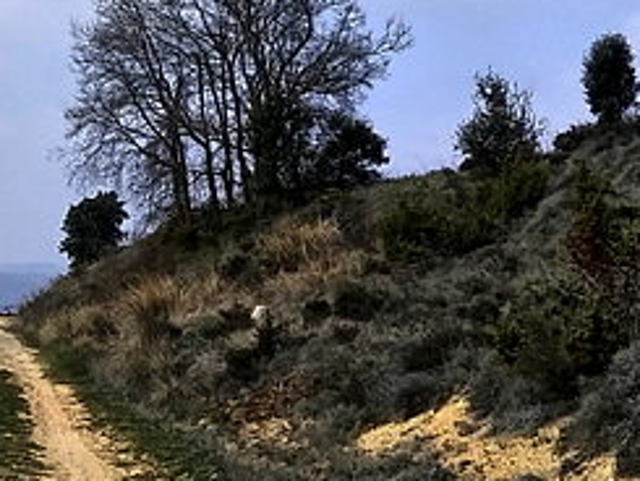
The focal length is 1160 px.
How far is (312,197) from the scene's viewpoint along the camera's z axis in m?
39.8

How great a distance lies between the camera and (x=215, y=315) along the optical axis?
23.9m

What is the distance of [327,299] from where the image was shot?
71.5 feet

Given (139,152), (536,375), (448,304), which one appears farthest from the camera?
(139,152)

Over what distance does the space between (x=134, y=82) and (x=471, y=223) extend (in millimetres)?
18647

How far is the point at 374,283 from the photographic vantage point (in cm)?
2198

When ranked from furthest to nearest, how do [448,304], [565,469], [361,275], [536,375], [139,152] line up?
[139,152] > [361,275] > [448,304] > [536,375] > [565,469]

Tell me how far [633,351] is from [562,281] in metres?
3.25

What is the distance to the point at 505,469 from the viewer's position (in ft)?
37.2

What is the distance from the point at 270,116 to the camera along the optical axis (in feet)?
130

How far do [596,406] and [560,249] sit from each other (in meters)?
10.1

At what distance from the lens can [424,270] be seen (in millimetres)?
24206

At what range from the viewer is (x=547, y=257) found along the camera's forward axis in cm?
2218

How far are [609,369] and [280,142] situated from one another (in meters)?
28.8

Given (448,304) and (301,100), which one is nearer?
(448,304)

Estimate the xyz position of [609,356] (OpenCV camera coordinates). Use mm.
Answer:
(2905, 1195, 12440)

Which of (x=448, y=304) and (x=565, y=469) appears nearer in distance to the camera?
(x=565, y=469)

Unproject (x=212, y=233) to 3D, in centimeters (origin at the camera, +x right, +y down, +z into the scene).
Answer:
(-357, -22, 3867)

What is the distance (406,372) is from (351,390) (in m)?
0.74

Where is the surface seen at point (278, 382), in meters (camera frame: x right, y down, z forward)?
(-0.63, 2.14, 17.47)

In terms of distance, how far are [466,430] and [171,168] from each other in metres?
30.3

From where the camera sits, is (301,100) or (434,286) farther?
(301,100)

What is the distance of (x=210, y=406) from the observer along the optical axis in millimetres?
17458
